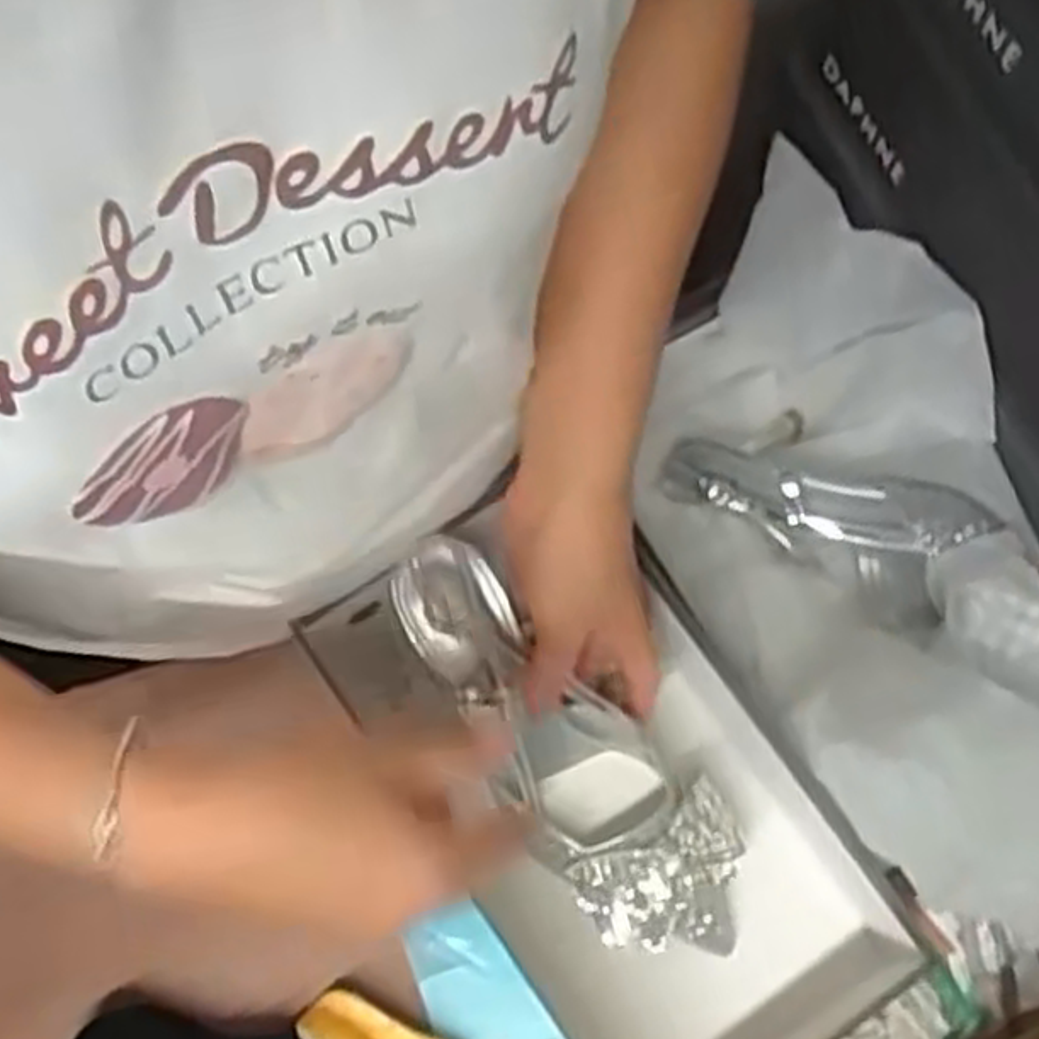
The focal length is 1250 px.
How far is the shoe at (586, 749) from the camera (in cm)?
60.3
